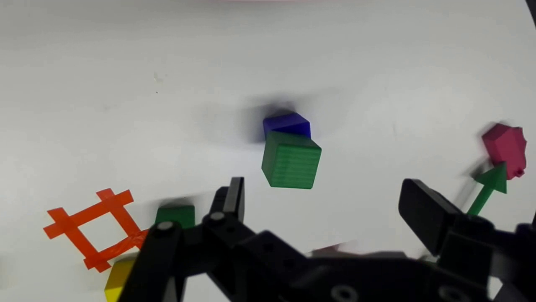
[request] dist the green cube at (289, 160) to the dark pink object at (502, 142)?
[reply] 14.7 inches
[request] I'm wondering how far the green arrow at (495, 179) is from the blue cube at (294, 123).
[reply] 14.1 inches
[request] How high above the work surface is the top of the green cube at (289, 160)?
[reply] 3.9 inches
